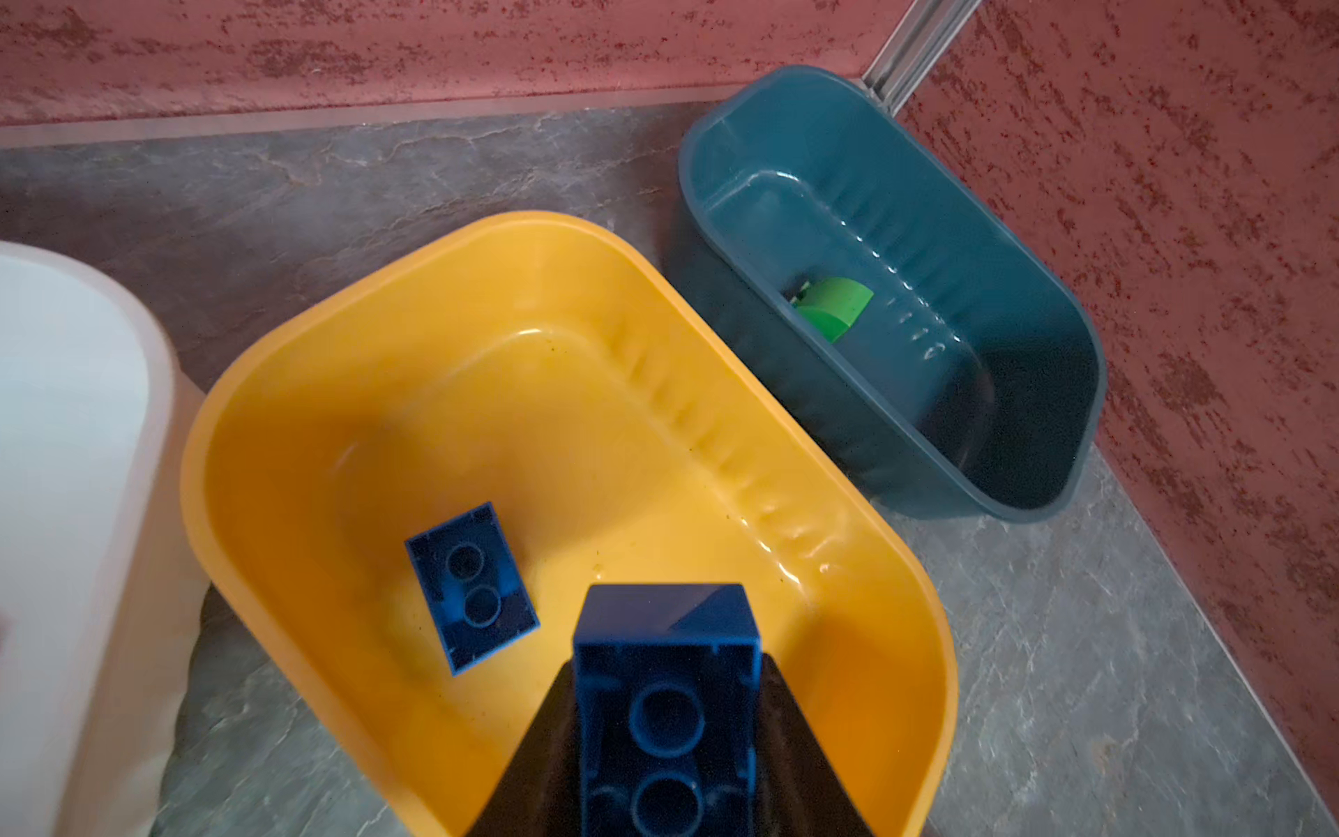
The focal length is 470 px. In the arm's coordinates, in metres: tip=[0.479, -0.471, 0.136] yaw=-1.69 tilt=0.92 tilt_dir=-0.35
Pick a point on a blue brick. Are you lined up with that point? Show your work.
Blue brick: at (668, 725)
Going straight down, the gripper lands at: (660, 688)
Gap right in the picture ≈ -0.003 m
Gap up in the picture ≈ -0.004 m
Picture right, in the arm's axes = (cos(yaw), sin(yaw)) = (cos(-1.69), sin(-1.69)) = (-0.119, -0.993)
Picture up, in the arm's axes = (-sin(yaw), cos(yaw)) = (0.993, -0.119)
Move = gap right × picture right + gap up × picture up = -0.003 × (-0.119, -0.993) + (-0.004) × (0.993, -0.119) = (-0.004, 0.003) m
New position = tip + move = (0.479, -0.471) + (-0.004, 0.003) = (0.475, -0.468) m
Distance to move = √((-0.004)² + 0.003²) = 0.005 m
Lined up (within 0.02 m)? 0.005 < 0.02, so yes
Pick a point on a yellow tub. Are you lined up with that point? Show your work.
Yellow tub: at (239, 406)
Going straight down, the gripper lands at: (660, 688)
Gap right in the picture ≈ -0.112 m
Gap up in the picture ≈ 0.066 m
Picture right, in the arm's axes = (cos(yaw), sin(yaw)) = (cos(-1.69), sin(-1.69)) = (-0.119, -0.993)
Picture up, in the arm's axes = (-sin(yaw), cos(yaw)) = (0.993, -0.119)
Move = gap right × picture right + gap up × picture up = -0.112 × (-0.119, -0.993) + 0.066 × (0.993, -0.119) = (0.079, 0.103) m
New position = tip + move = (0.479, -0.471) + (0.079, 0.103) = (0.558, -0.368) m
Distance to move = √(0.079² + 0.103²) = 0.130 m
Lined up (within 0.02 m)? 0.130 ≥ 0.02, so no
